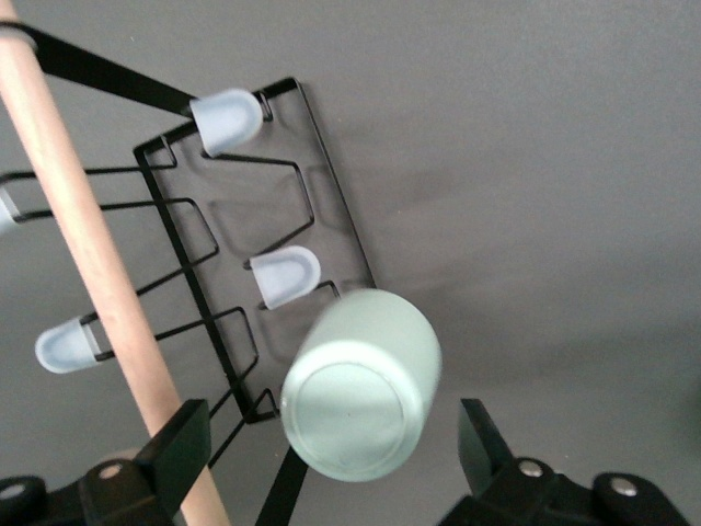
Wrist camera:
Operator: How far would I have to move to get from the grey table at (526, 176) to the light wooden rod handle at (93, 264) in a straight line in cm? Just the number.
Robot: 26.6
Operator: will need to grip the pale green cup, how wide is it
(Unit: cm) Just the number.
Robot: 5.6
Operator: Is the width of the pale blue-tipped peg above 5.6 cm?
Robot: no
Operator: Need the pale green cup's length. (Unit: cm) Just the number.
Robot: 9.2
